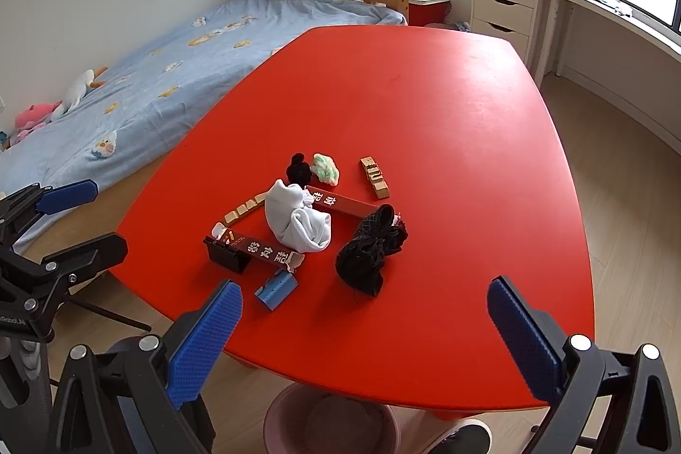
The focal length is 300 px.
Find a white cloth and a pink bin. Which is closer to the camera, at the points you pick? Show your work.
White cloth: at (296, 219), depth ≈ 22.3 cm
Pink bin: at (332, 444), depth ≈ 44.2 cm
Depths: 22.3 < 44.2
Closer to the camera: white cloth
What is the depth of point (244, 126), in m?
0.385
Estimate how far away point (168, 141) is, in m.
0.590
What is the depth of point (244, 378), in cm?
56.4
